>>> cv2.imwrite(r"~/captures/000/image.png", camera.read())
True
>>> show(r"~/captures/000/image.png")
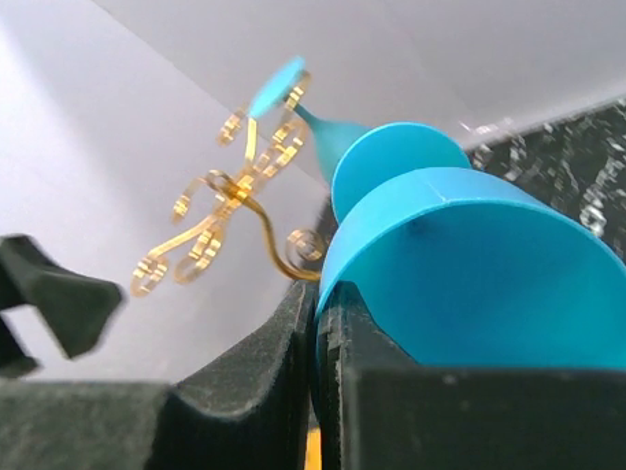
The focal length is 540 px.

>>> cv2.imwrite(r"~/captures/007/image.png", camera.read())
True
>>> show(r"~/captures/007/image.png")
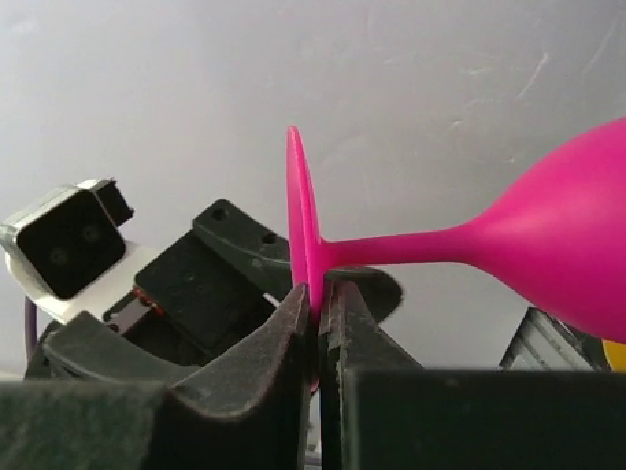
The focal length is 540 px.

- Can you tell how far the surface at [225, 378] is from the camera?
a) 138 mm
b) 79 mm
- b
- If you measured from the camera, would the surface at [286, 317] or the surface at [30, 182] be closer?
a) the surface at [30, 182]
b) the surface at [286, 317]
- b
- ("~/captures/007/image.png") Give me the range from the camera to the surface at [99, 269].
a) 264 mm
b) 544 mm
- a
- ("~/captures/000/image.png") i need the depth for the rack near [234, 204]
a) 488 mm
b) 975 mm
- a
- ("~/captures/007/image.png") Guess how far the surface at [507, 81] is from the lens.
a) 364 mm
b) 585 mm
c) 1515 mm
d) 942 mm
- b
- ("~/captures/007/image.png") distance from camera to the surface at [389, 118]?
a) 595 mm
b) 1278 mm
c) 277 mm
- a
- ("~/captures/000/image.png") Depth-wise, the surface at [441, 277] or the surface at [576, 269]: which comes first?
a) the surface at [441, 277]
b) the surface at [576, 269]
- b
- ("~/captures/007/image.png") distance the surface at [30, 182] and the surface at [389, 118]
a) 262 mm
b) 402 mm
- b
